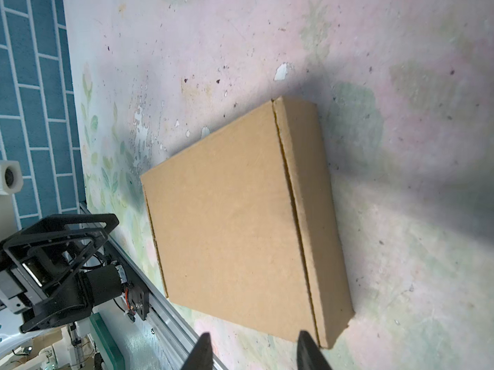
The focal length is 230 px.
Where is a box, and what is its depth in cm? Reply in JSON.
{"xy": [242, 214], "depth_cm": 16.1}
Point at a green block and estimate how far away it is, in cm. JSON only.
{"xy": [105, 344], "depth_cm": 62.9}
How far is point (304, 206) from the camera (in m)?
0.133
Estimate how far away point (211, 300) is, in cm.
20.7
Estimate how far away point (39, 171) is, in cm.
57.0
